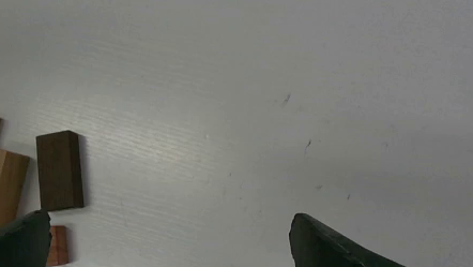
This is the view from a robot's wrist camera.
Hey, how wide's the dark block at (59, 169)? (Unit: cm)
3.3 cm.

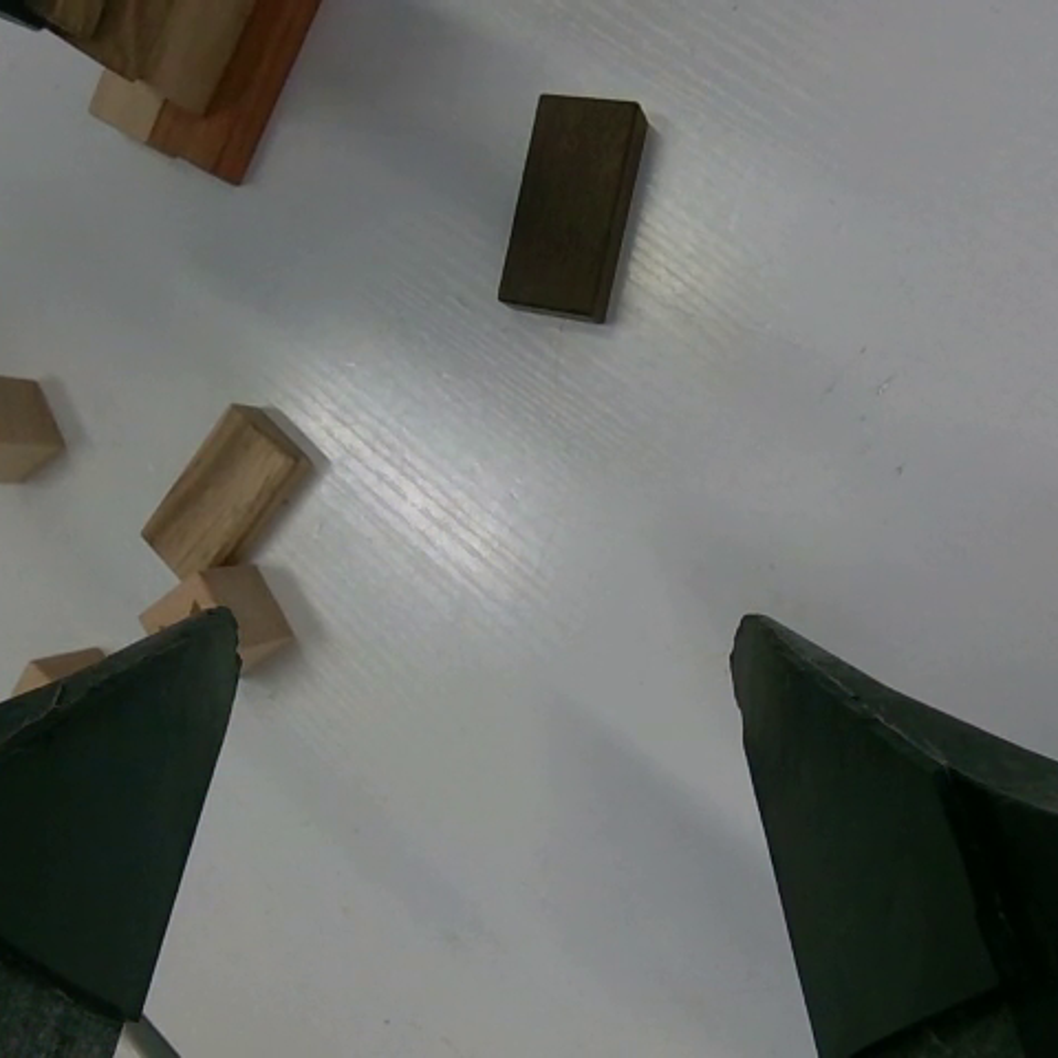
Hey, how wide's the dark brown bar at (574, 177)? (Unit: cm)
3.2 cm.

